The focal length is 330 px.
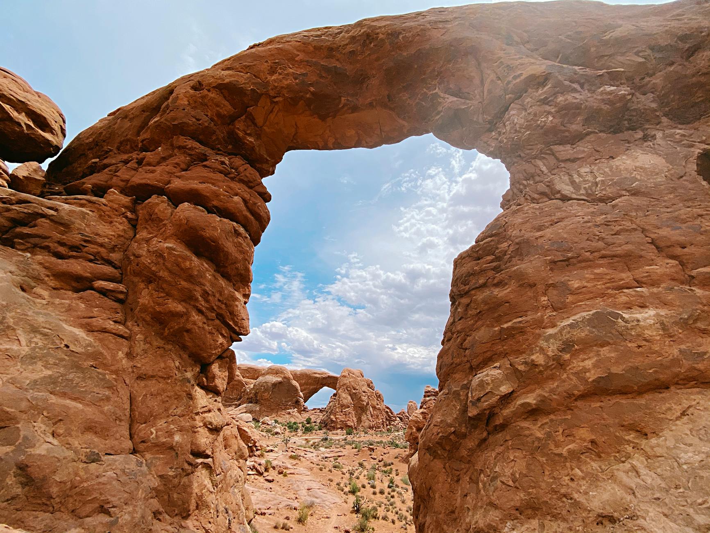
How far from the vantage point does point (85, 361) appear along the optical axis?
480 centimetres

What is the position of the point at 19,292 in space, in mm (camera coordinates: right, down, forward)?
(-4791, 365, 4742)

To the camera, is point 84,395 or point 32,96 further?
point 32,96

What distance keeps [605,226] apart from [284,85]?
749 cm

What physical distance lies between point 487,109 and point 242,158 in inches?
230

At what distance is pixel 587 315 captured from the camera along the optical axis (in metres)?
3.80

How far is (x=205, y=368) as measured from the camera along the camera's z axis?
6336 mm

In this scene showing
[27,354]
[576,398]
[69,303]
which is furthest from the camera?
[69,303]

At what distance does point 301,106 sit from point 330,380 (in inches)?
1245

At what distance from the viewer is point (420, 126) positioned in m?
9.06

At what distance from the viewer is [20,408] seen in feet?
12.9

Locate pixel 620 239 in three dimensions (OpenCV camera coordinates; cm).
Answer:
(343, -35, 429)

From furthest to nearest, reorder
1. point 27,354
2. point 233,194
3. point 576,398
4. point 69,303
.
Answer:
point 233,194
point 69,303
point 27,354
point 576,398

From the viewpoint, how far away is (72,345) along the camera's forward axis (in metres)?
4.79

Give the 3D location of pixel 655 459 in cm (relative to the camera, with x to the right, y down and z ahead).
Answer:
(264, 170, 292)

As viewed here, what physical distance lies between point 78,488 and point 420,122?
31.5 feet

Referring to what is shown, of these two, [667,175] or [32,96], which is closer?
[667,175]

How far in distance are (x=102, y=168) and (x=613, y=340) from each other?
9.72 m

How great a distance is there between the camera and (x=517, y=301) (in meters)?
4.46

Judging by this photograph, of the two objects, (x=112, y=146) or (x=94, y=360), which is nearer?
(x=94, y=360)

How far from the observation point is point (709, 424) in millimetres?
2932

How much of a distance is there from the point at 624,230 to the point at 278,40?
8.92 m

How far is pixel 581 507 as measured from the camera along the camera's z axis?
9.65 feet
